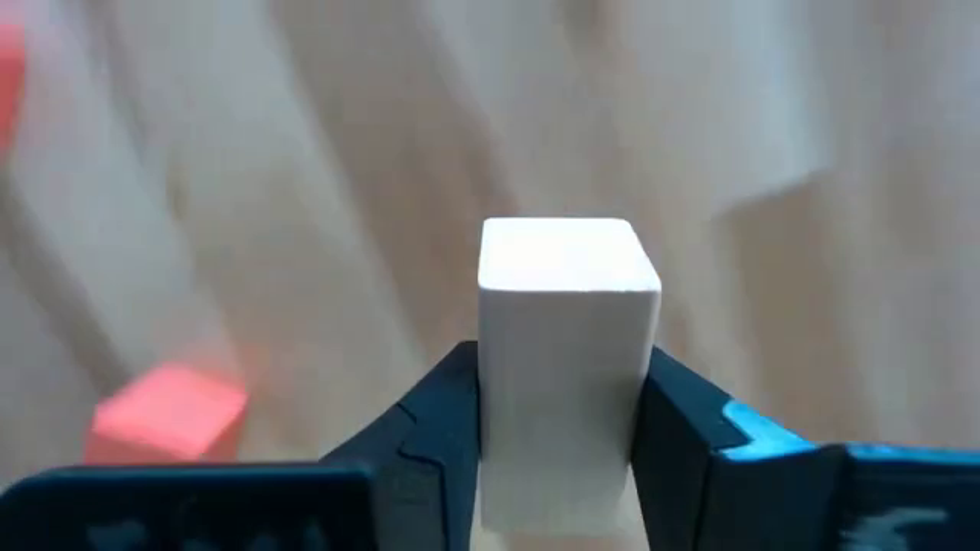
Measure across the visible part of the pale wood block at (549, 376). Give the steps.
Real span: about 2.8 cm
Endpoints: (480, 376), (643, 376)
Span in the image = 643 - 480 = 163 px
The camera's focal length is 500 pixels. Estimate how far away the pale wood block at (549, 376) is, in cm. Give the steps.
Depth = focal length * real span / span in the image = 500 * 2.8 / 163 = 8.6 cm
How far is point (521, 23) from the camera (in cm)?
13.5
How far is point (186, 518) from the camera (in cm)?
3.6
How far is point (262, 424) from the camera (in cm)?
16.2
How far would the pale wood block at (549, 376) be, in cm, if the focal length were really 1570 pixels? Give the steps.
Depth = focal length * real span / span in the image = 1570 * 2.8 / 163 = 27.0 cm
